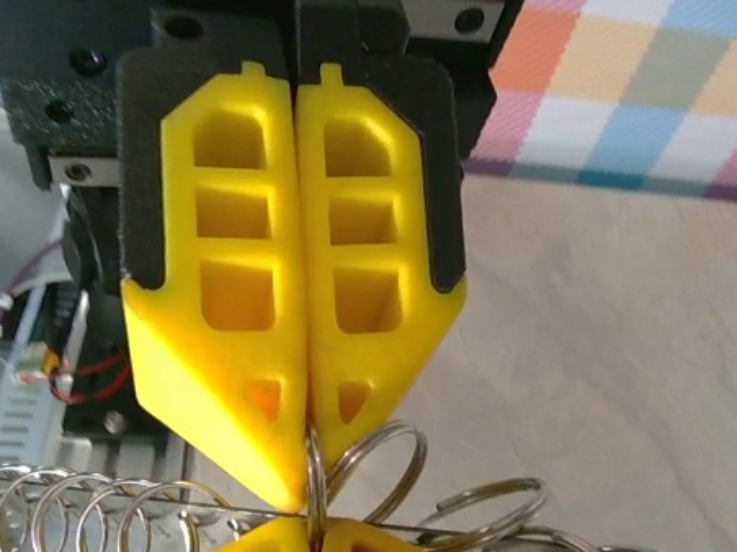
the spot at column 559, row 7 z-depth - 67 cm
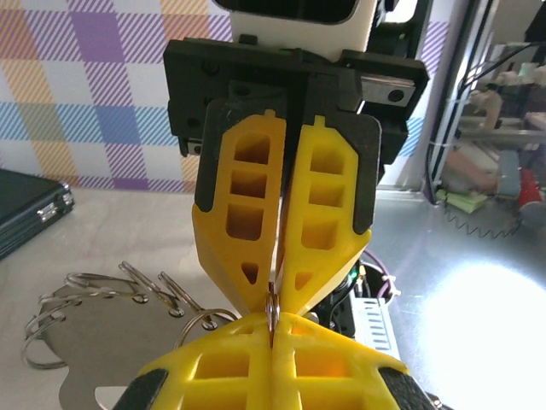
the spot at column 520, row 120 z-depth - 113 cm
